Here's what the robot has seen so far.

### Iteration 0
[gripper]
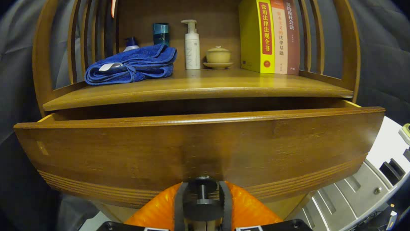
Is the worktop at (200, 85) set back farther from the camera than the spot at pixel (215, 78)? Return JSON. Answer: {"value": false}

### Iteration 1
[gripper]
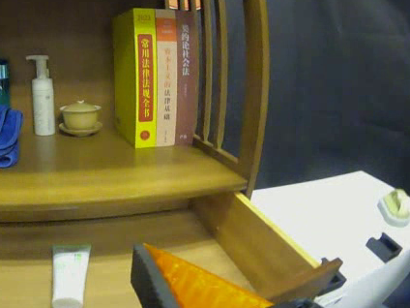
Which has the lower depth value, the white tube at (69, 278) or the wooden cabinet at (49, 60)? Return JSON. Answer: {"value": "white tube"}
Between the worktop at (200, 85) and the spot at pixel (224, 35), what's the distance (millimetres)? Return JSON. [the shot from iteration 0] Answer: {"value_mm": 382}
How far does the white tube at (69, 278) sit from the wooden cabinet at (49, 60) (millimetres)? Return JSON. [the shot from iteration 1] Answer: {"value_mm": 506}

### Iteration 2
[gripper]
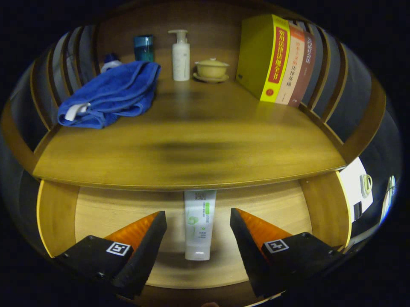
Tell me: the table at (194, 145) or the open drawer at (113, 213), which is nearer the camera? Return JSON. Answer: {"value": "table"}
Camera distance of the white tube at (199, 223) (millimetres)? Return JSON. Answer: {"value_mm": 184}
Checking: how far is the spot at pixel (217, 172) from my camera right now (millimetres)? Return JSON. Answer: {"value_mm": 129}
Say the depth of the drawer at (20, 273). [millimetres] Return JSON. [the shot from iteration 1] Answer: {"value_mm": 343}
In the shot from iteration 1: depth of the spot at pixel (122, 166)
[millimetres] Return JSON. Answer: {"value_mm": 472}

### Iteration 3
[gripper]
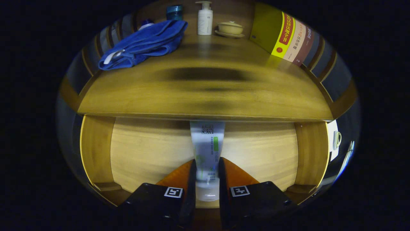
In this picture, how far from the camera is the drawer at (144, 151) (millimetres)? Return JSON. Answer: {"value_mm": 185}
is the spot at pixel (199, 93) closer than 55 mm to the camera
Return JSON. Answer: {"value": false}

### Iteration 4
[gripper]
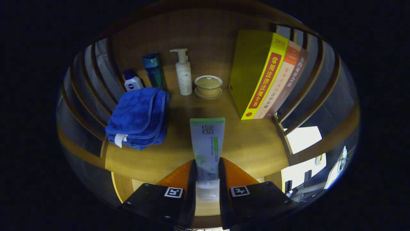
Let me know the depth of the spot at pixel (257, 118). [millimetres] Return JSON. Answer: {"value_mm": 290}
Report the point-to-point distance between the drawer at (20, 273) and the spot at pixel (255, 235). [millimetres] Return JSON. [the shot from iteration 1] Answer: {"value_mm": 317}

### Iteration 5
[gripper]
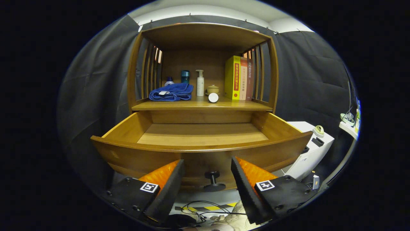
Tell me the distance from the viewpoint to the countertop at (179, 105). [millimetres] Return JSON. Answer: {"value_mm": 341}
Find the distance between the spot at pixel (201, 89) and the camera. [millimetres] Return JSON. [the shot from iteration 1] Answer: {"value_mm": 592}
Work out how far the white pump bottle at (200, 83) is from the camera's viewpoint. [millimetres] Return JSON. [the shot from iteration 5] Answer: {"value_mm": 599}
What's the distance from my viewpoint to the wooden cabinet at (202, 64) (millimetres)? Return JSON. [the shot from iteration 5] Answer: {"value_mm": 590}
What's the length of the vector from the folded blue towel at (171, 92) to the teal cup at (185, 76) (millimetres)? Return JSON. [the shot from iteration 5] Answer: {"value_mm": 230}
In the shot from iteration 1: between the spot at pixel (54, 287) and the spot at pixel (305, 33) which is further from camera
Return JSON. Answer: {"value": "spot at pixel (305, 33)"}
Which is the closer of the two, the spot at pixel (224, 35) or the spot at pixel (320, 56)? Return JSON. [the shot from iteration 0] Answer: {"value": "spot at pixel (320, 56)"}
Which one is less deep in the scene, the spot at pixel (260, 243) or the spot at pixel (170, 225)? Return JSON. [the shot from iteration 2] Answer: {"value": "spot at pixel (260, 243)"}
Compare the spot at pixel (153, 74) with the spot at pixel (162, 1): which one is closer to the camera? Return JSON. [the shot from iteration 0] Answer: {"value": "spot at pixel (153, 74)"}
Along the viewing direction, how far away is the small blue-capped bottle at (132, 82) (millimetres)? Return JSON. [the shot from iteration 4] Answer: {"value_mm": 263}
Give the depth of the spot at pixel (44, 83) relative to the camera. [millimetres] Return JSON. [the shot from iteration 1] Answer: {"value_mm": 560}
